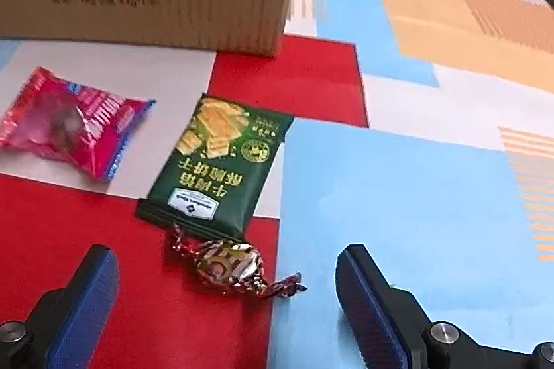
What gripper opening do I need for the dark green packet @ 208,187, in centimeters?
4.6 cm
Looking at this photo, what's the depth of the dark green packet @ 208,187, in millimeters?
181 mm
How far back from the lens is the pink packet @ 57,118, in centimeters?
19.1 cm
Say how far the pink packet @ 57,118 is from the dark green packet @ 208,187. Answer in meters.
0.083 m
